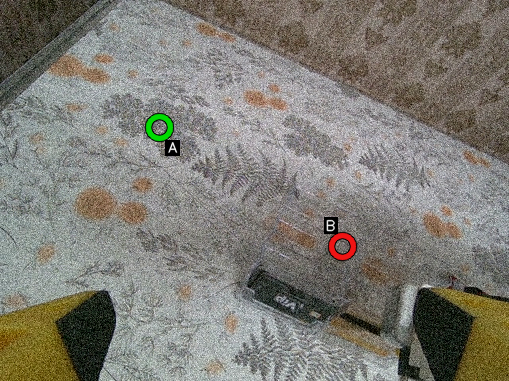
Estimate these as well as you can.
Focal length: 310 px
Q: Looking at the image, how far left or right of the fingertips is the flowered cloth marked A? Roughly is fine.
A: 14cm left or so.
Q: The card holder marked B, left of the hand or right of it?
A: That's right.
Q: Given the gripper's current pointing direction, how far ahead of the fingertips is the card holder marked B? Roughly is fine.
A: About 28cm.
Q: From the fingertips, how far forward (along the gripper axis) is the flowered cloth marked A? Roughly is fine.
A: About 35cm along the axis.
